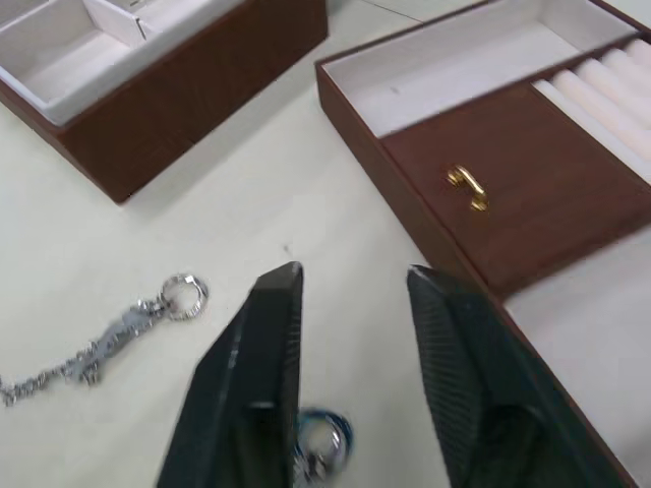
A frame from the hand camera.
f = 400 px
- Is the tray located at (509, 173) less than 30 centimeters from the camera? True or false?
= True
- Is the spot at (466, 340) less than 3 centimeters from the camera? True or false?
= False
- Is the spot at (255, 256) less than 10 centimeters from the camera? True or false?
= False
